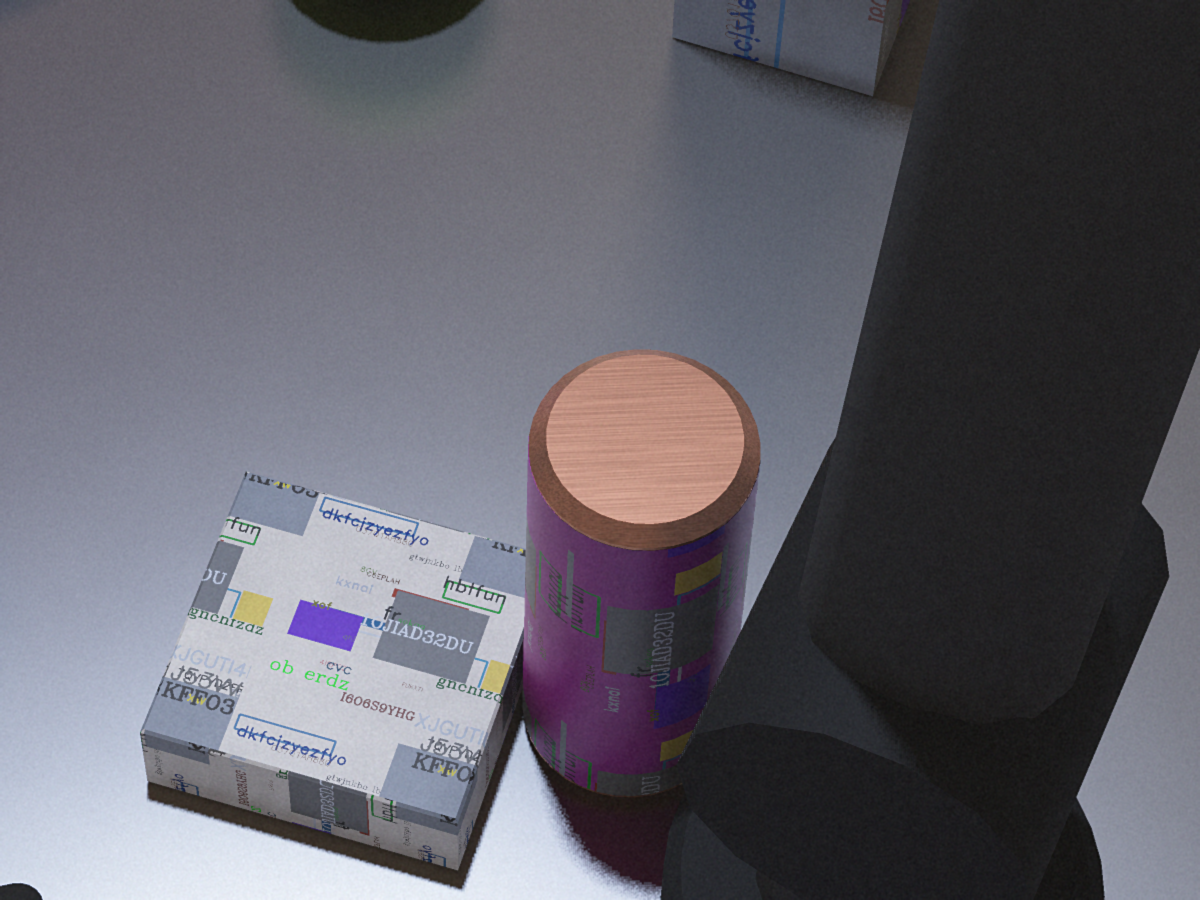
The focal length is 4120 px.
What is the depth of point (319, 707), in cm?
101.7
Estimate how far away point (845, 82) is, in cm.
115.0
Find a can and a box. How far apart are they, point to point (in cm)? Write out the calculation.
Can: pixel (633, 563), depth ≈ 93.1 cm
Box: pixel (344, 671), depth ≈ 102.2 cm
Difference across the image ≈ 7.7 cm
Depth difference = 102.2 − 93.1 = 9.1 cm
Distance = √(difference across the image² + depth difference²) = √(7.7² + 9.1²) = 11.9 cm
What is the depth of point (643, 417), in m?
0.939
